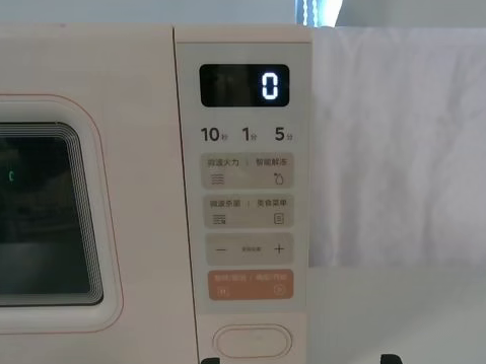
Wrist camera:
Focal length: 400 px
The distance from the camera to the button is 292 mm.
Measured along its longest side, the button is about 57 mm.
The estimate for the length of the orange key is 59 mm.
